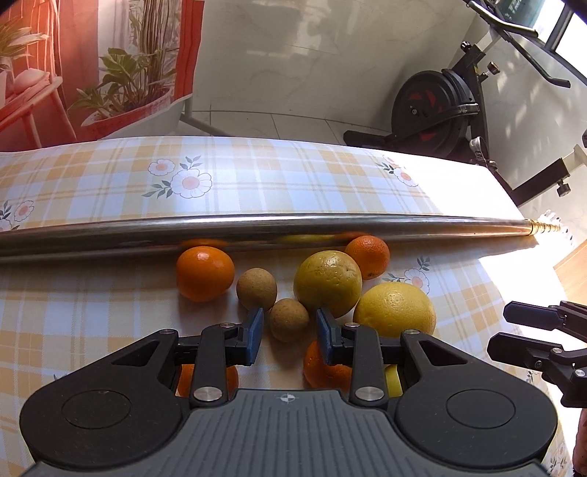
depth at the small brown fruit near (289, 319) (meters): 0.167
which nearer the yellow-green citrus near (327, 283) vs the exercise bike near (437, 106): yellow-green citrus
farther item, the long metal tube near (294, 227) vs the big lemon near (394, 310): long metal tube
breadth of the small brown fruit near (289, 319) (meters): 0.026
